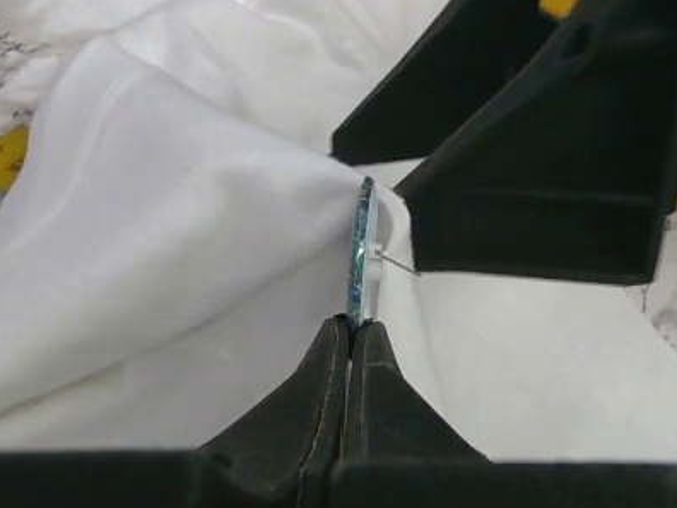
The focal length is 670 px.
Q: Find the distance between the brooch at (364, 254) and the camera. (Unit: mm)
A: Approximately 158 millimetres.
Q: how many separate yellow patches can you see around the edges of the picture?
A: there are two yellow patches.
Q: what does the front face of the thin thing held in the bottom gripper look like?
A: mottled blue-green and shiny
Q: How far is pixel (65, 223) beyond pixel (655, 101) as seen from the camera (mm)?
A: Approximately 78 millimetres.
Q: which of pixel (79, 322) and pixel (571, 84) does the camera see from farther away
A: Pixel (79, 322).
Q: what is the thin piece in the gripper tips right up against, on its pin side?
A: a fold of white cloth
